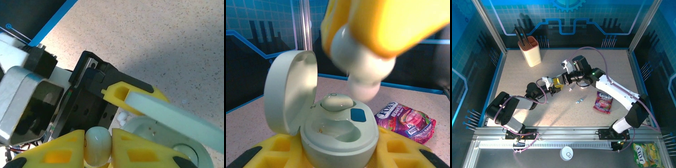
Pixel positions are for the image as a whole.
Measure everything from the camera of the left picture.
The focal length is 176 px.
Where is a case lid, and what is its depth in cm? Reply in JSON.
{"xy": [180, 121], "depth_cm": 8.0}
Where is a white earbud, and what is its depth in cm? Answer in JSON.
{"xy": [97, 145], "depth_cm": 8.1}
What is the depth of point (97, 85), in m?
0.144
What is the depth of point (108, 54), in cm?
43.4
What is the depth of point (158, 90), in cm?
13.0
